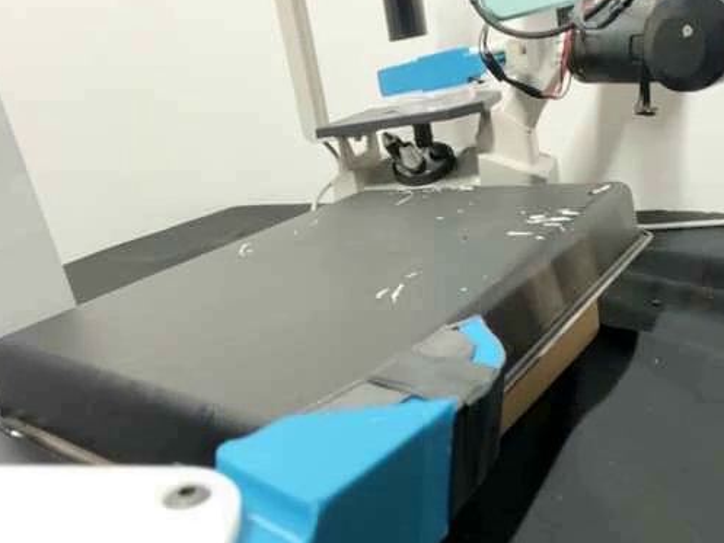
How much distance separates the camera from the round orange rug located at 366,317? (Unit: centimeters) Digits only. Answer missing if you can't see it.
missing
What's the range from the camera to pixel 61,337? (Unit: centimeters) Digits only.
34.8
Locate any slab with one point. Answer missing if you can't see it.
315,293
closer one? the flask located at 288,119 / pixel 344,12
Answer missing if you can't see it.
missing
